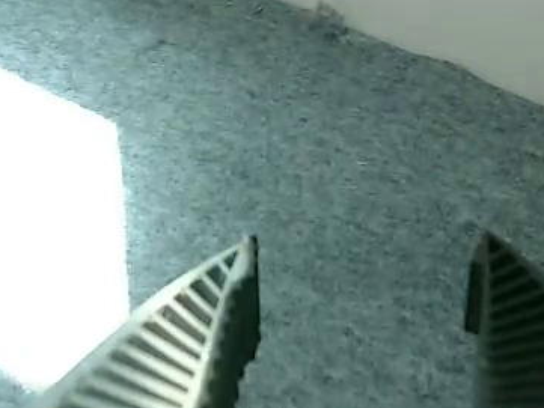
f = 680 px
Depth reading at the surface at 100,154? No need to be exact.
14 inches.
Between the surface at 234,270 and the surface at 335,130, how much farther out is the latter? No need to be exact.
12 inches.
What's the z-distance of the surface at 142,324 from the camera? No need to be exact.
4 inches.
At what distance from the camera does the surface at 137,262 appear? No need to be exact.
12 inches.
